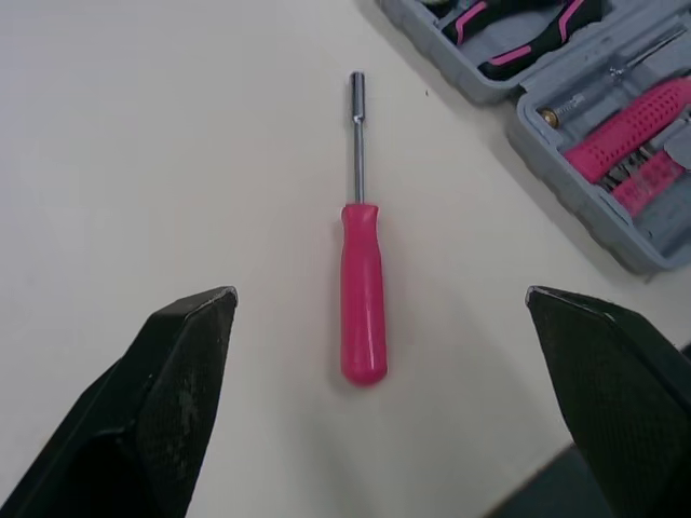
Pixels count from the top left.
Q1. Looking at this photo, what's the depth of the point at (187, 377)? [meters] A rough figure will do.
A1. Approximately 0.07 m.

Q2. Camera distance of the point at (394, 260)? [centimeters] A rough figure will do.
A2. Roughly 21 cm from the viewpoint.

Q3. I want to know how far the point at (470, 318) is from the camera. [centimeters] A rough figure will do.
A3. 21 cm.

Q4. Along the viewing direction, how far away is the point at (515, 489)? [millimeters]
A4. Its depth is about 183 mm.

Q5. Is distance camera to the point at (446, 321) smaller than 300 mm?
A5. yes

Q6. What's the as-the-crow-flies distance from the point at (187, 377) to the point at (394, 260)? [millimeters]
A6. Somewhere around 152 mm.

